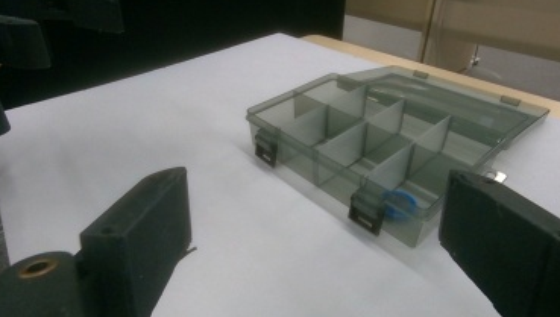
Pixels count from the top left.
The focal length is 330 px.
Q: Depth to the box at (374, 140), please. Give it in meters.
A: Close to 0.30 m.
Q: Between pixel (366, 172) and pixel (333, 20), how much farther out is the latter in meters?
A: About 0.81 m further away.
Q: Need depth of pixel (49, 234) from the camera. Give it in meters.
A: It's about 0.26 m away.
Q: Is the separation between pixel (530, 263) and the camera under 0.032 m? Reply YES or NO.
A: NO.
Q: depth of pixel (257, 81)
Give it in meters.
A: 0.49 m, roughly.
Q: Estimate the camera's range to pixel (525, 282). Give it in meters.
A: It's 0.06 m away.
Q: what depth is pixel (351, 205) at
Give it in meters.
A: Around 0.25 m.
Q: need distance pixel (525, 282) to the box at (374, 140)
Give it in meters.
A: About 0.25 m, straight-line.
